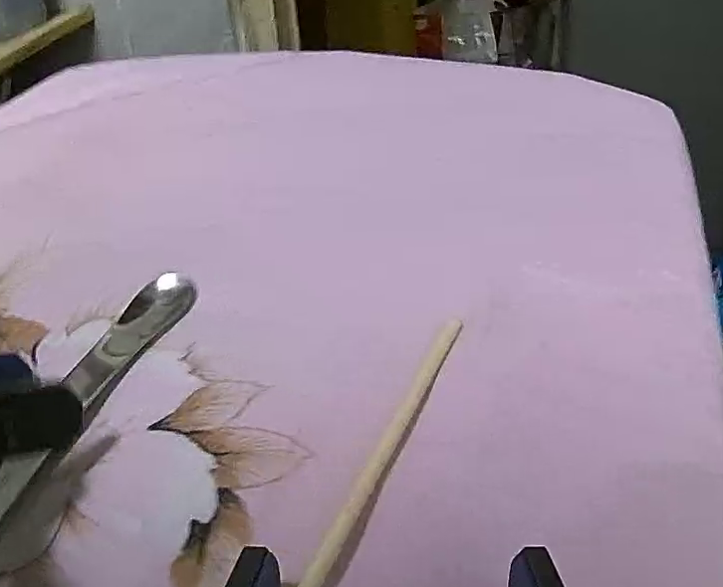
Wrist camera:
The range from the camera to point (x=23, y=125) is 34.4 centimeters.
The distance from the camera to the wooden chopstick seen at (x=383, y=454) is 15.1 centimeters.
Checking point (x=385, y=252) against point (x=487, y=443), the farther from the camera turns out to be point (x=385, y=252).
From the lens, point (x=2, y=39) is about 62.3 centimeters away.
